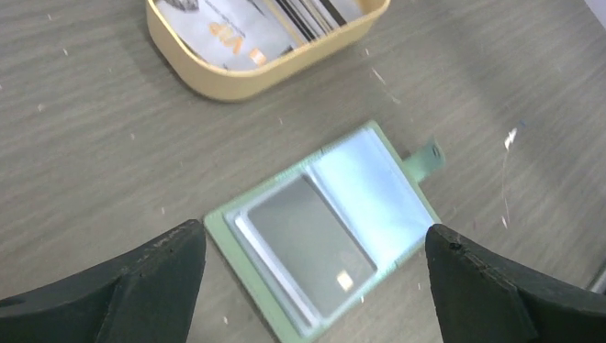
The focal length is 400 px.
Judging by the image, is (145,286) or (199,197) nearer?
(145,286)

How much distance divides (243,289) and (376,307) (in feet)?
0.313

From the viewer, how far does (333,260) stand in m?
0.266

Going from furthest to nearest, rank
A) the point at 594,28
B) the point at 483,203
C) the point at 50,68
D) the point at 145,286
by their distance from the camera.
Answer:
the point at 594,28
the point at 483,203
the point at 50,68
the point at 145,286

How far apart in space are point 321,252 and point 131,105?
160 mm

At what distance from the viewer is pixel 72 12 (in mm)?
277

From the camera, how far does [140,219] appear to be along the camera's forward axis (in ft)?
0.806

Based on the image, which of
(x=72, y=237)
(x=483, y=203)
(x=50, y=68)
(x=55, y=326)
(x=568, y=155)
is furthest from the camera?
(x=568, y=155)

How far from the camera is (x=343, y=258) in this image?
269 mm

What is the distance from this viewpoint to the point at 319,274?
0.259 meters

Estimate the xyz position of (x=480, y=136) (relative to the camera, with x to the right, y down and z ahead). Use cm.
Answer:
(16.7, -3.3, 36.5)

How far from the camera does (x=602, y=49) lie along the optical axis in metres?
0.491

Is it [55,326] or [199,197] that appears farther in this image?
[199,197]

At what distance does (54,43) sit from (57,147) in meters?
0.073

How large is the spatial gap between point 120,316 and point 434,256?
3.88 inches

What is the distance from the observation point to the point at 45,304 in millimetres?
73

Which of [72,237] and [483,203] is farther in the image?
[483,203]

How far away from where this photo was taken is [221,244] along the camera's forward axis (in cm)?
25.4

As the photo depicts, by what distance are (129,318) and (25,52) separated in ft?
0.786

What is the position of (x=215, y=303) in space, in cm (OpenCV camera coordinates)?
(-5.4, 8.1, 24.3)

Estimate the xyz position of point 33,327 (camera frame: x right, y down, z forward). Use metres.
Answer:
(-0.042, 0.024, 0.062)

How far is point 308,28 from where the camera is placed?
0.308 m

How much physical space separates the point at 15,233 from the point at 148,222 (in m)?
0.068
